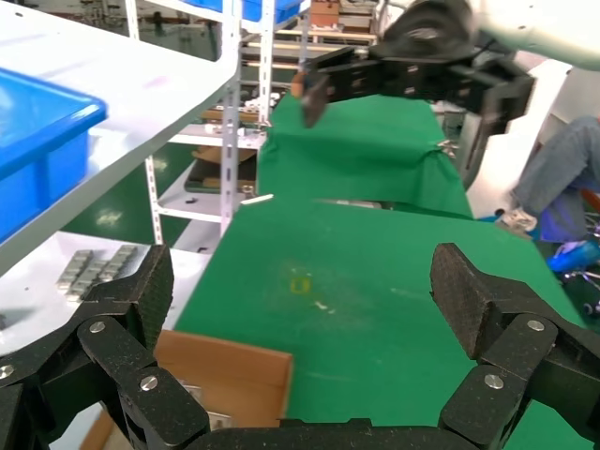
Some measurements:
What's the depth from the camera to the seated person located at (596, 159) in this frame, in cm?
182.9 centimeters.

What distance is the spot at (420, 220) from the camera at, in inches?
35.6 inches.

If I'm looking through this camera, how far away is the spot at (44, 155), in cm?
26.7 centimeters.

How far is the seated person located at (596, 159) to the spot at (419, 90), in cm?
193.8 centimeters.

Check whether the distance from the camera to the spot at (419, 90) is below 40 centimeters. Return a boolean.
True

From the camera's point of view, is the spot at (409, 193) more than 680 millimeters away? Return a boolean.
True

